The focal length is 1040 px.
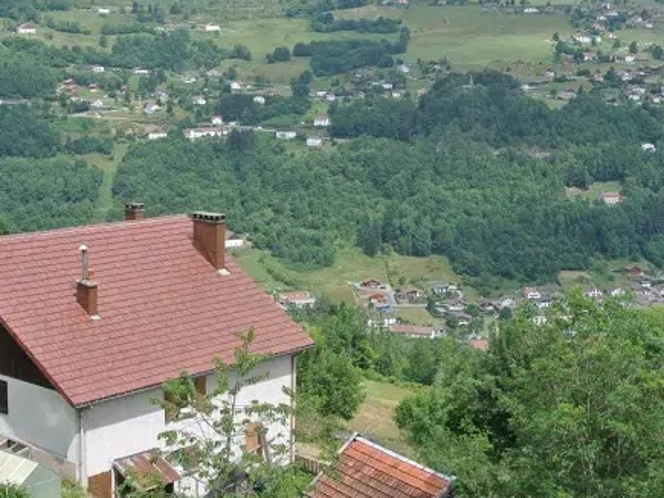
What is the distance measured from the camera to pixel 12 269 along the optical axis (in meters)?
21.6

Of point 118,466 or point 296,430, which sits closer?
point 118,466

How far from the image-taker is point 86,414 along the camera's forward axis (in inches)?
795

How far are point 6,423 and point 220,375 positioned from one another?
305 inches

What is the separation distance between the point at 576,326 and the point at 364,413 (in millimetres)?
25496

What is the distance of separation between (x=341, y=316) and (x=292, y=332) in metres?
40.2

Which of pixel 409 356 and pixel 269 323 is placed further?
pixel 409 356

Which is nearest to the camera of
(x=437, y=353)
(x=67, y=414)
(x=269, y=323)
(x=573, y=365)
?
(x=573, y=365)

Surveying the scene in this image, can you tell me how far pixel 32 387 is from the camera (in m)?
20.8

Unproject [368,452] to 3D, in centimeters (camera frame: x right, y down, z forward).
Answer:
(71, 400, 2049)

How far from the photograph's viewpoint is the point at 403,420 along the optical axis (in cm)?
3353

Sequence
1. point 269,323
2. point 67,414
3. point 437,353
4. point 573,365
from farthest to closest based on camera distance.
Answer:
point 437,353 → point 269,323 → point 67,414 → point 573,365

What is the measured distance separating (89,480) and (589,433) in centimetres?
1049

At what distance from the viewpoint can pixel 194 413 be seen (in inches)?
653

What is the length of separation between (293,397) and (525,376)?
541cm

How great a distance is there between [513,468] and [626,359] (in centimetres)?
224

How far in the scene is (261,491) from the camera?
57.0 ft

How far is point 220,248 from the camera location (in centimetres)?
2487

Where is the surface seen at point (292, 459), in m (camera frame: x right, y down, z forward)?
(-0.94, 4.97, 24.59)

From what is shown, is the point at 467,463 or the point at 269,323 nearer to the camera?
the point at 467,463

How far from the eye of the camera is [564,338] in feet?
51.5

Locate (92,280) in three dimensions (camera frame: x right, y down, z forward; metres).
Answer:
(-5.01, 0.66, 21.50)

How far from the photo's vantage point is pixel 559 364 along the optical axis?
14.8 meters
